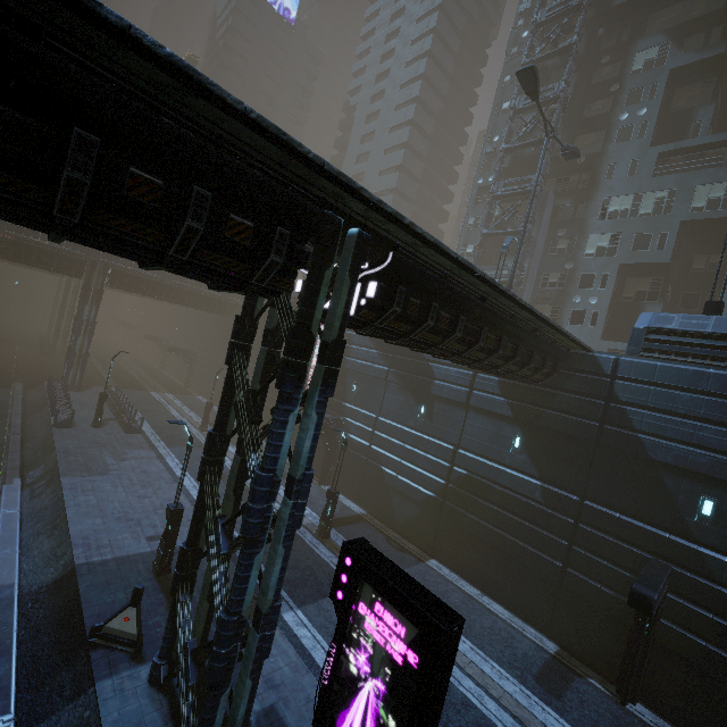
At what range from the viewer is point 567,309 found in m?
29.8

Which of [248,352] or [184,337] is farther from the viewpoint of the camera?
[184,337]

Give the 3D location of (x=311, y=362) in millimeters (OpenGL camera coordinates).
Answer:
(-4232, 47, -29766)

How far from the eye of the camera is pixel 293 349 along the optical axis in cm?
716

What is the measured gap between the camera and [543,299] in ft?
102

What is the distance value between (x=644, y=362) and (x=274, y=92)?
246ft

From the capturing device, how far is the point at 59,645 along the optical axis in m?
10.4

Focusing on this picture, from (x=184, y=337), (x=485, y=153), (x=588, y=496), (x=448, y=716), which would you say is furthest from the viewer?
(x=184, y=337)

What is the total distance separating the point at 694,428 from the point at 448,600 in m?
11.7

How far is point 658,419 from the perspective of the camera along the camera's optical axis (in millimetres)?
13523

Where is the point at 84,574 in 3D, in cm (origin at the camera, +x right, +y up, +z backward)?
(-948, -716, -1235)

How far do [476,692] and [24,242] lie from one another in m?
43.8

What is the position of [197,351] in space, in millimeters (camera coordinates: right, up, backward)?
(-21531, 1543, -47031)

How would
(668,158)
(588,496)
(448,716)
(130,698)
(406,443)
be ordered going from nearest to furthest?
(130,698), (448,716), (588,496), (406,443), (668,158)

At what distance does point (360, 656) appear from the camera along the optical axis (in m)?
6.07

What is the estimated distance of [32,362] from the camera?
43.5 meters

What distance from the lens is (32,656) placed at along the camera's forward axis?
1022 centimetres

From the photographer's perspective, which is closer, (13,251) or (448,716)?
(448,716)

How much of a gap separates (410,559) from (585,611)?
25.0 ft

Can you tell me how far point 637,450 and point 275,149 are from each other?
15823mm

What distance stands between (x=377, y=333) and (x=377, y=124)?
5325cm

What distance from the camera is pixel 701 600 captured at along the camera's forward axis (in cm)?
1200
